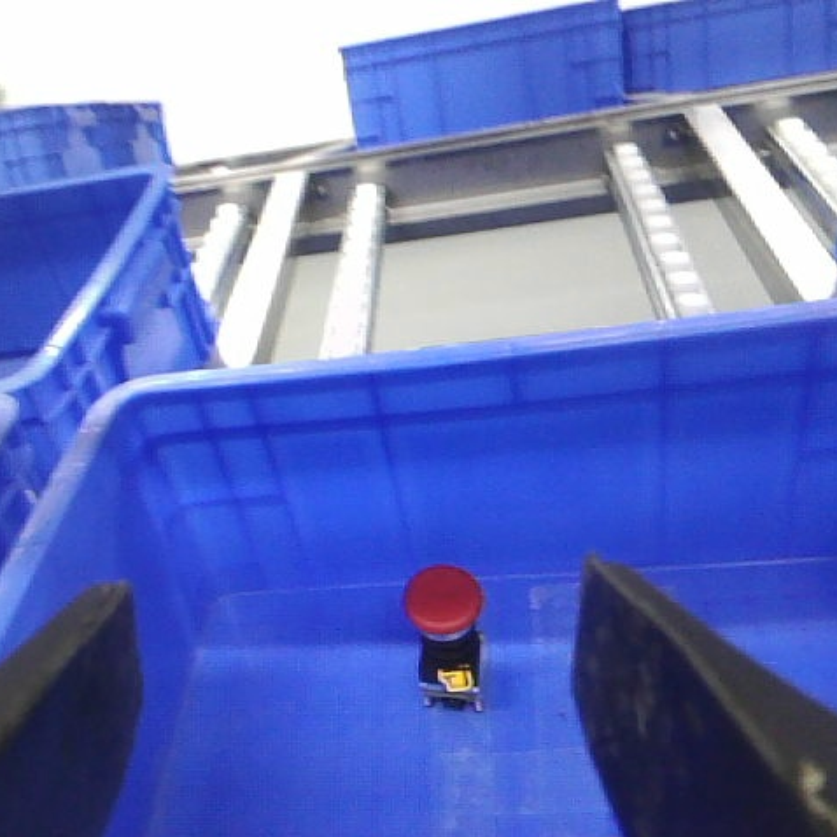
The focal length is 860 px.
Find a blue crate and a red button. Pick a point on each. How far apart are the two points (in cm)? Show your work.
Blue crate: at (536, 65), depth ≈ 135.0 cm
Red button: at (442, 594), depth ≈ 41.6 cm
Gap in the image plane ≈ 66.7 cm
Depth gap = 135.0 - 41.6 = 93.4 cm
Total distance = sqrt(gap in the image plane^2 + depth gap^2) = sqrt(66.7^2 + 93.4^2) = 114.8 cm
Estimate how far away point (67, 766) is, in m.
0.090
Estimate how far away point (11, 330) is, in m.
0.839
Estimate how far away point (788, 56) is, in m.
1.587
